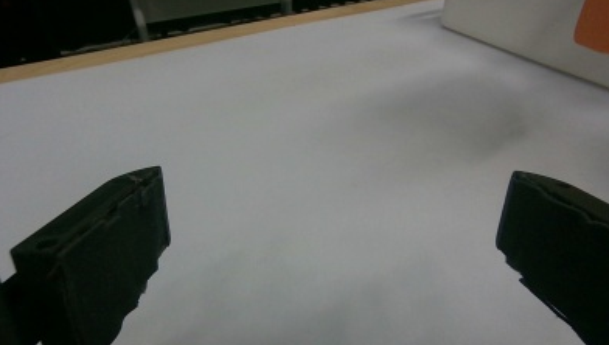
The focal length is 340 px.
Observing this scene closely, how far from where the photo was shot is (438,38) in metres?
0.434

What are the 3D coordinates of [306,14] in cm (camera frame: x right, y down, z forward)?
(0.4, -25.7, 54.7)

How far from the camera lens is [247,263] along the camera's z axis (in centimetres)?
18.1

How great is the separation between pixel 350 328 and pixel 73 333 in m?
0.126

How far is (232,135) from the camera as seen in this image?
26.5cm

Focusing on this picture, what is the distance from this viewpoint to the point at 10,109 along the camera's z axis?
0.285 meters

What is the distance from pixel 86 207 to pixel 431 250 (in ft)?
0.565

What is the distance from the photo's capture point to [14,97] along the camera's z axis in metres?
0.302

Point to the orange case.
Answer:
(606, 17)

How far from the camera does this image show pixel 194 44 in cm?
45.9

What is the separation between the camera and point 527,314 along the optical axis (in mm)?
164

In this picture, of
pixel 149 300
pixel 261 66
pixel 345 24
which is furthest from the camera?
pixel 345 24

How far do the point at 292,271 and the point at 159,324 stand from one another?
68 mm

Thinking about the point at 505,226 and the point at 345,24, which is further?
the point at 345,24

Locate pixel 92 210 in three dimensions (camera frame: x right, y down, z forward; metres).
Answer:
(-0.041, 0.007, 0.065)

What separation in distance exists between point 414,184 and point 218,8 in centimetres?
173.1

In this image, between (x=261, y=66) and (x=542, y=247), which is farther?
(x=261, y=66)

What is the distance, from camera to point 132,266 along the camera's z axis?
7.3 centimetres
